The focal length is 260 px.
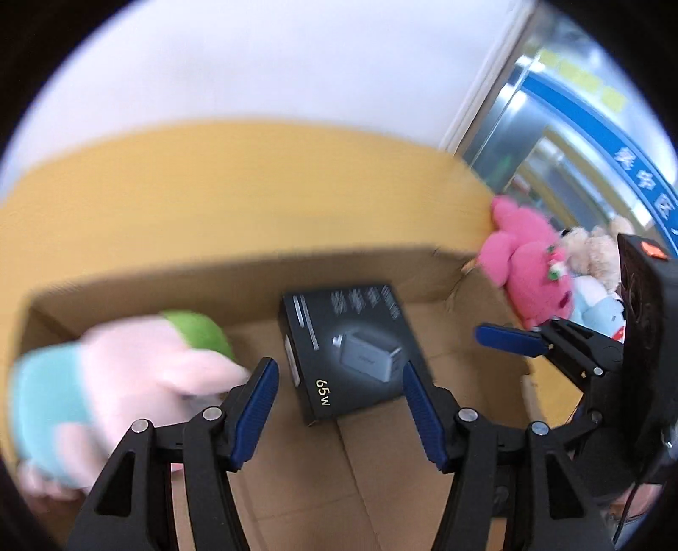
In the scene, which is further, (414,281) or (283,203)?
(283,203)

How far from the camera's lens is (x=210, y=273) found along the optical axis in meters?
0.169

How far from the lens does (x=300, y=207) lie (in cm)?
34.0

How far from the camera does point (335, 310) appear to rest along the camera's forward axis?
20.2 cm

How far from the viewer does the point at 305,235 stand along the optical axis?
1.024 feet

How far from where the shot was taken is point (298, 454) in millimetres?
173

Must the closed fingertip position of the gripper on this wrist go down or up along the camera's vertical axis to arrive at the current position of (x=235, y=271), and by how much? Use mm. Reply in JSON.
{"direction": "up", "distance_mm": 51}

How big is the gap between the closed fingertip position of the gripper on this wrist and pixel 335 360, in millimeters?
49

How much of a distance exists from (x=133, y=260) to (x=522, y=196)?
3.043ft

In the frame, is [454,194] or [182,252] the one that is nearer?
[182,252]

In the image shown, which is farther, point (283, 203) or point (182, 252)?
point (283, 203)

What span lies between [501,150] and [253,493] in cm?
99.7

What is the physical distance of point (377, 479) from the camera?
0.575 ft

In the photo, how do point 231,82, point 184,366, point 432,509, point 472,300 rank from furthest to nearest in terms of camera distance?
1. point 231,82
2. point 472,300
3. point 432,509
4. point 184,366

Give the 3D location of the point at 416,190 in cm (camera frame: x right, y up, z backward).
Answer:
(15.1, 20.6, -47.4)

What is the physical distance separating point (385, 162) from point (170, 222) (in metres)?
0.441

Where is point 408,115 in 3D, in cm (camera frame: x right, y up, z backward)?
(19.3, 51.1, -60.1)

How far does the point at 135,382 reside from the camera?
0.093 metres

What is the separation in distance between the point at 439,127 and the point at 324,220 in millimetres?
626

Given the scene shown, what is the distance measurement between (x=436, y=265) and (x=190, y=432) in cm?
25.7

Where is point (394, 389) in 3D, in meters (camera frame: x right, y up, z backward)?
(0.039, -0.069, -0.177)

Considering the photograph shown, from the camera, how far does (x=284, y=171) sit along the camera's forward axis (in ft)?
1.263

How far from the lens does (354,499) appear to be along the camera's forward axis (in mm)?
161

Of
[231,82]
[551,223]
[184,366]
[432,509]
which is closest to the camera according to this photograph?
[184,366]

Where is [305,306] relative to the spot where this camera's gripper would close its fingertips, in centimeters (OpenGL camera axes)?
(-2.7, 2.5, -6.7)

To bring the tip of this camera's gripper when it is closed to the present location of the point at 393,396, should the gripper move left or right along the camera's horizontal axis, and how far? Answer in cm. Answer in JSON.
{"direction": "right", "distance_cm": 3.8}

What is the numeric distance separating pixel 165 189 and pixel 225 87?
32.3cm
